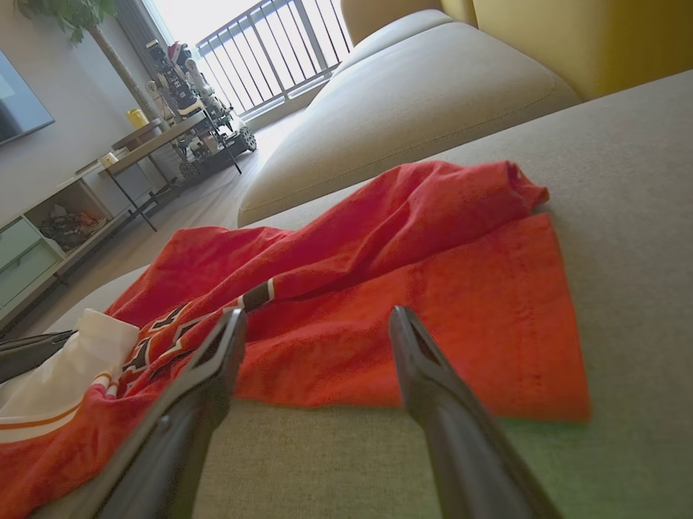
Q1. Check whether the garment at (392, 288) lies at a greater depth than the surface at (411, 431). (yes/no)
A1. Yes.

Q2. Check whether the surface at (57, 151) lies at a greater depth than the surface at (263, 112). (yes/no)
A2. No.

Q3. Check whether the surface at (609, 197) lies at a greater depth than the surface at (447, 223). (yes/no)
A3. Yes.

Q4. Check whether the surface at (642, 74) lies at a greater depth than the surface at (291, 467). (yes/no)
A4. Yes.

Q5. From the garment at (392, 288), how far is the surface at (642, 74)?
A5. 46.8 cm.

